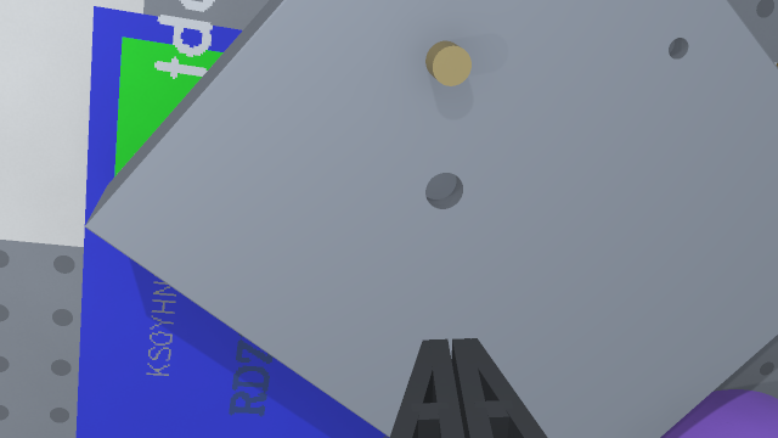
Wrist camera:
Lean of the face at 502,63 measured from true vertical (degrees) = 90
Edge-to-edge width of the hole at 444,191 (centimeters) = 1.1
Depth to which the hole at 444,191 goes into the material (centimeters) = 0.8
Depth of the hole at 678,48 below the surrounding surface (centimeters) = 0.7
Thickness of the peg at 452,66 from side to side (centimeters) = 1.0
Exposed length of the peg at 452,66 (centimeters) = 0.8
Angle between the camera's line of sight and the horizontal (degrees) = 66
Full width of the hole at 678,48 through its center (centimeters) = 0.6
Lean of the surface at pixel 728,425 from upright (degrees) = 7
